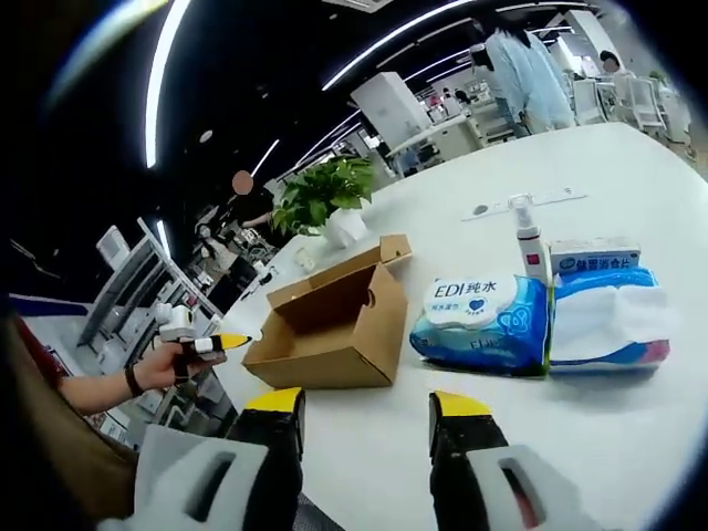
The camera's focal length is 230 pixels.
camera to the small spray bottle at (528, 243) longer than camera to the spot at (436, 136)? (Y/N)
N
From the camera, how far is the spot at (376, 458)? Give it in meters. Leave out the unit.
0.205
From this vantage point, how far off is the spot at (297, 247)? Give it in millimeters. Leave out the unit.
1444
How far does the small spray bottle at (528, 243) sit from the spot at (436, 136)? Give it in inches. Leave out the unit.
123.9
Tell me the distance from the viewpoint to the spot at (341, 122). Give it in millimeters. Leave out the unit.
4612
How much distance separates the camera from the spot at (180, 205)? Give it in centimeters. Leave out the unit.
306.6
